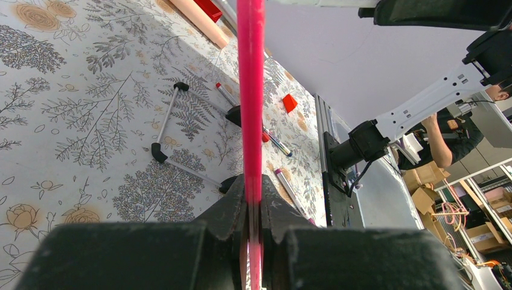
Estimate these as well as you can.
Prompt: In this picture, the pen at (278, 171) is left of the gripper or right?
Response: Relative to the end effector, the pen at (278, 171) falls on the right.

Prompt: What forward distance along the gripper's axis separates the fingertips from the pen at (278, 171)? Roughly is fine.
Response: The forward offset of the pen at (278, 171) from the gripper's fingertips along the approach axis is 18 cm.

